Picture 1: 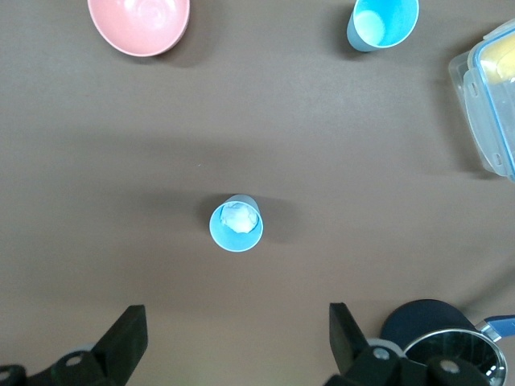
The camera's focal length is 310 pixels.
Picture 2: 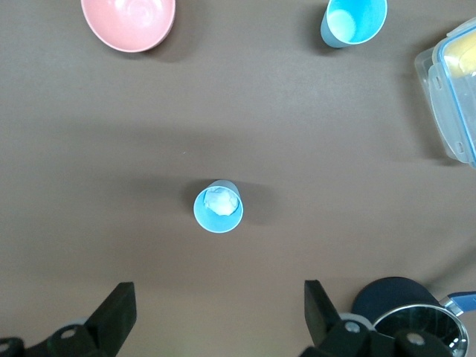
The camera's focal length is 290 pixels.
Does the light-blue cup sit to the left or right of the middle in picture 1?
right
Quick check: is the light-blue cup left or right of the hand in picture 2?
right
